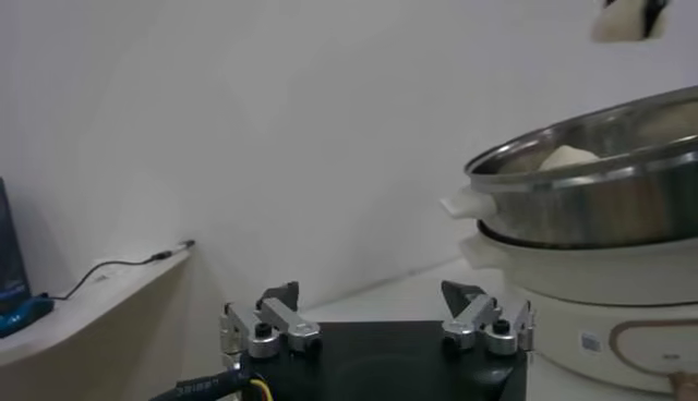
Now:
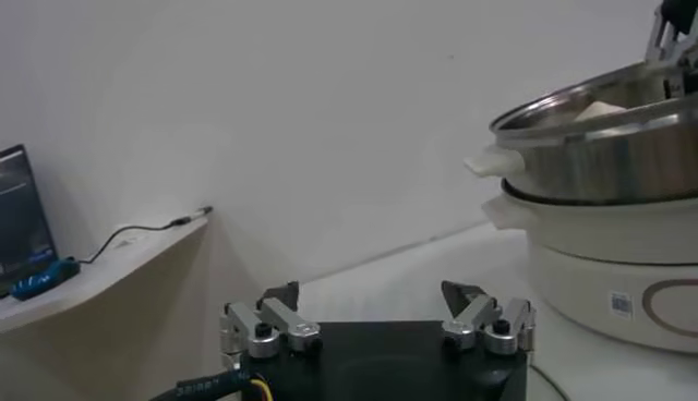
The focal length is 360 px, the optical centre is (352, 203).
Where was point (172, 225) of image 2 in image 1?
[153, 259]
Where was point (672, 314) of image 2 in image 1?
[638, 353]
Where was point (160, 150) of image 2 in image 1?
[144, 184]
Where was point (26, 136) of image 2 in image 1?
[6, 170]
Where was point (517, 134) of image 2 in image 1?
[490, 179]
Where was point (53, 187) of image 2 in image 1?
[31, 221]
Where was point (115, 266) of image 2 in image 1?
[92, 304]
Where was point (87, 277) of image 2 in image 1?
[62, 315]
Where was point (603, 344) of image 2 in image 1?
[577, 383]
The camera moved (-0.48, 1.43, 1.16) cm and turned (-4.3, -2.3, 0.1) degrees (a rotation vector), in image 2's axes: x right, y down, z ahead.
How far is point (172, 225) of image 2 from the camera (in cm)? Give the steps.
Same point in image 1: (153, 259)
Lens distortion: small
Corrected for the turn = (153, 259) rotated by (4.3, 2.3, -0.1) degrees = (173, 231)
Disparity in y = 231 - 225 = 6 px, too small to triangulate
Depth by eye ≈ 66.3 cm
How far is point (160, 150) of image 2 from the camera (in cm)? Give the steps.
Same point in image 1: (144, 184)
Lens distortion: small
Corrected for the turn = (144, 184) rotated by (4.3, 2.3, -0.1) degrees = (161, 158)
Disparity in y = 158 - 150 = 8 px, too small to triangulate
Depth by eye ≈ 70.6 cm
